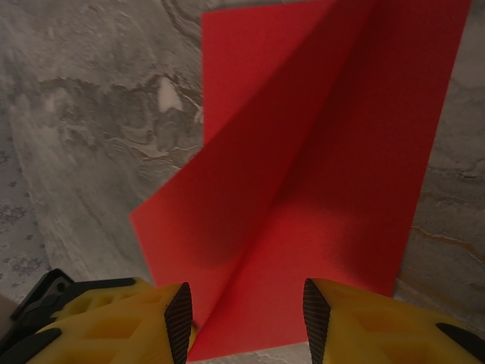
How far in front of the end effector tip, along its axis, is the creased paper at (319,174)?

2.4 cm.

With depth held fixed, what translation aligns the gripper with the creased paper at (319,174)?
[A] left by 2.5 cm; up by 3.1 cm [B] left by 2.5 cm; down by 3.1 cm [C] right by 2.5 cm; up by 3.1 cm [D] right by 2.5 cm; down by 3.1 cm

C

